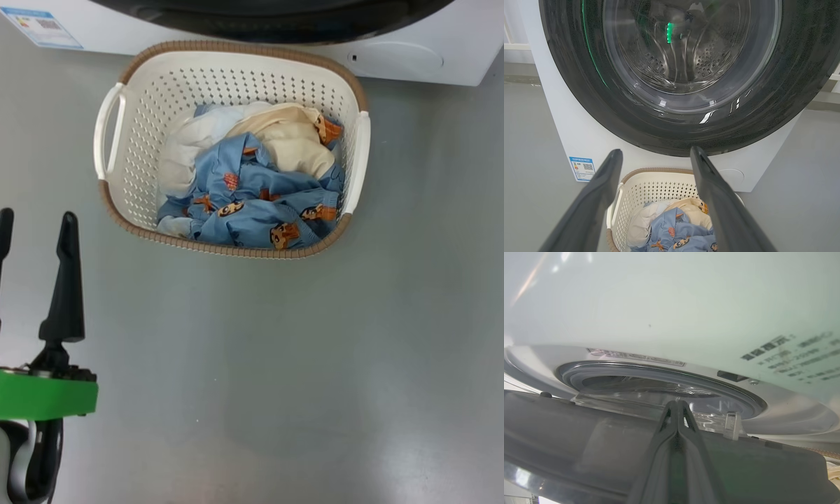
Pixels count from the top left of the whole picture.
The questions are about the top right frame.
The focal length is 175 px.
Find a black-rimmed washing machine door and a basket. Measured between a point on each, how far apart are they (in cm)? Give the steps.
Black-rimmed washing machine door: at (788, 87), depth ~ 30.8 cm
Basket: at (655, 189), depth ~ 50.2 cm
Gap across the image ~ 35.6 cm
Depth gap = 50.2 - 30.8 = 19.4 cm
Total distance = sqrt(gap across the image**2 + depth gap**2) = sqrt(35.6**2 + 19.4**2) = 40.5 cm
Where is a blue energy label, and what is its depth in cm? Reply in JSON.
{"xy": [581, 168], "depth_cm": 51.2}
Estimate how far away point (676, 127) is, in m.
0.38
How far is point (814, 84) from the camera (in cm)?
29.5
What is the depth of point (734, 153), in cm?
46.4
